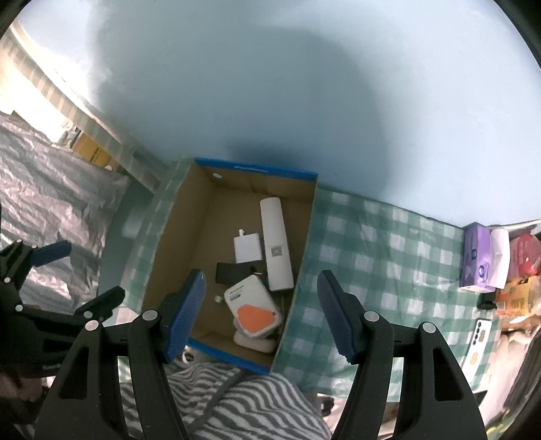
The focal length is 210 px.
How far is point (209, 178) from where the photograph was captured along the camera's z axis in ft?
1.428

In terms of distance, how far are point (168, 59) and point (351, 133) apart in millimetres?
313

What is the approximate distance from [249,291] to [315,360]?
186 millimetres

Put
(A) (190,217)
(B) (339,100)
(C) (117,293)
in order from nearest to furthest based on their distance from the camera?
(C) (117,293) → (B) (339,100) → (A) (190,217)

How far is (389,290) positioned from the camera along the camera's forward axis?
346mm

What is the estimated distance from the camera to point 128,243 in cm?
68.2

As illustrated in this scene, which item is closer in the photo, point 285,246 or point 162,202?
point 285,246

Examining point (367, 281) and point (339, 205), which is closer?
point (367, 281)

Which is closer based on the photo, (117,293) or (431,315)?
(117,293)

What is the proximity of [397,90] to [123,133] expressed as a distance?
2.039 ft

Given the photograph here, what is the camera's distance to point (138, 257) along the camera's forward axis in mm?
437

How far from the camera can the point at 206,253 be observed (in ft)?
1.375

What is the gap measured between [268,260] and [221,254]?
10.8 cm

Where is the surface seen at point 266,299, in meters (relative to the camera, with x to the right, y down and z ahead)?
(-0.005, 0.117, 0.301)

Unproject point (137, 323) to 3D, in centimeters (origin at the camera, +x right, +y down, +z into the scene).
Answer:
(-5.4, 4.2, 6.6)

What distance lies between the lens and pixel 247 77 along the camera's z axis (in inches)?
9.90

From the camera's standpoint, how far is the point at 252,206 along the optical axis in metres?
0.445

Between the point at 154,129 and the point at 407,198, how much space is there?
0.601 m

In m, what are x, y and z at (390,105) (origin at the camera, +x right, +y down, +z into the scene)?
(0.155, -0.145, 0.211)

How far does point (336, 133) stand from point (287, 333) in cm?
34.9

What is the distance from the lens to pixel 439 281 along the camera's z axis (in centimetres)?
32.9

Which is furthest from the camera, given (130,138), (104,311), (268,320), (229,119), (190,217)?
(130,138)

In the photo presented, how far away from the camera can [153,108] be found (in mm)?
367
